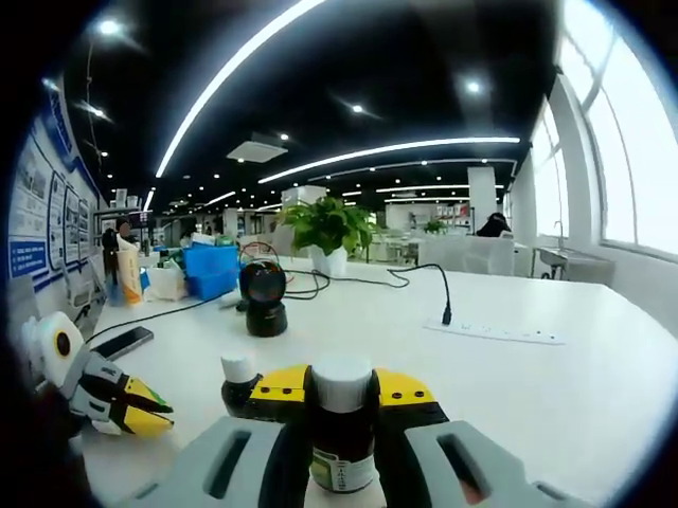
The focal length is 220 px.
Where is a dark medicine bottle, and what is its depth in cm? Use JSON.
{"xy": [342, 434], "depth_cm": 8.1}
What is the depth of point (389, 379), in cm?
8.7
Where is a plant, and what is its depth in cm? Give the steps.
Pixel: (328, 224)
Edge pixels: (294, 229), (368, 222)
Apparent size = sqrt((368 - 294)^2 + (229 - 222)^2) = 74 px
True size ≈ 27.8 cm
Depth = focal length * true size / apparent size = 220 * 27.8 / 74 = 82.6 cm
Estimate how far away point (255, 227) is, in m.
4.94
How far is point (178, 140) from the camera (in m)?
2.48
